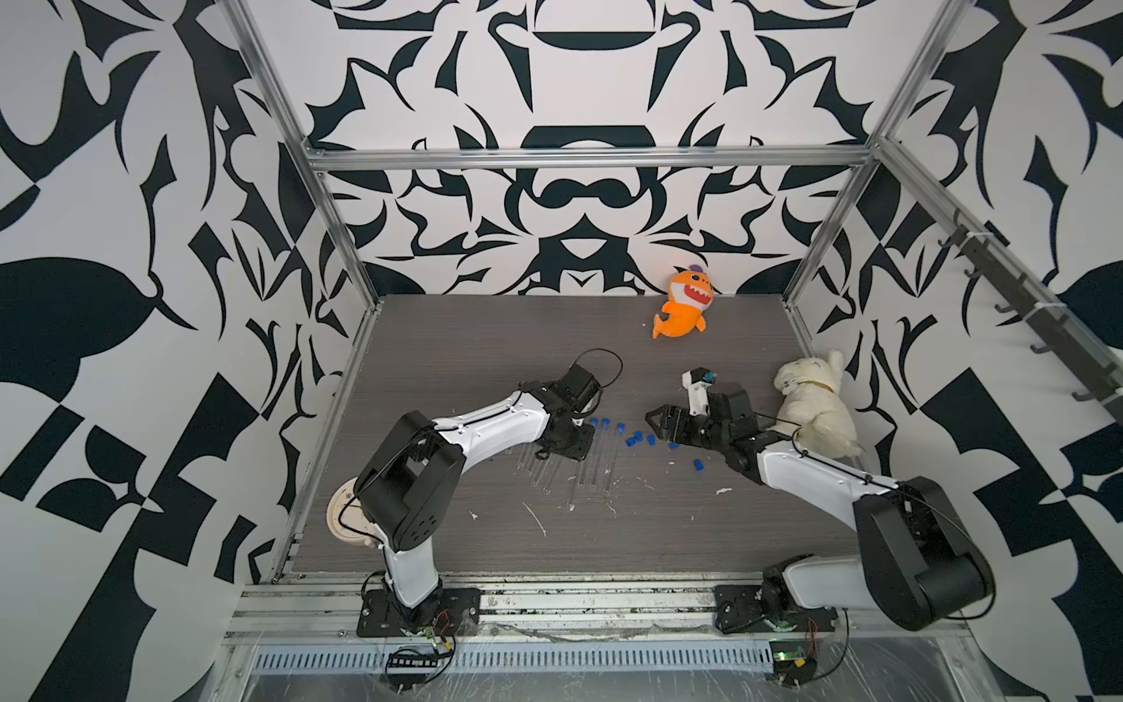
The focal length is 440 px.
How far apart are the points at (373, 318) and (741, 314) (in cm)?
103.5
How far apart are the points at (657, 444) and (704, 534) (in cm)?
19.6
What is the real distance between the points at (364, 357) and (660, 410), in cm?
76.1
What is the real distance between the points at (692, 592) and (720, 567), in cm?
7.0
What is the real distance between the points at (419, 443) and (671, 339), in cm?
76.6
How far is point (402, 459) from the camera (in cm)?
53.1
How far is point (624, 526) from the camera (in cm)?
85.1
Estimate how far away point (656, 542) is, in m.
0.826
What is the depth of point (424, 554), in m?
0.578
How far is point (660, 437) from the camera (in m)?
0.823
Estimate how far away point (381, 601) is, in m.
0.763
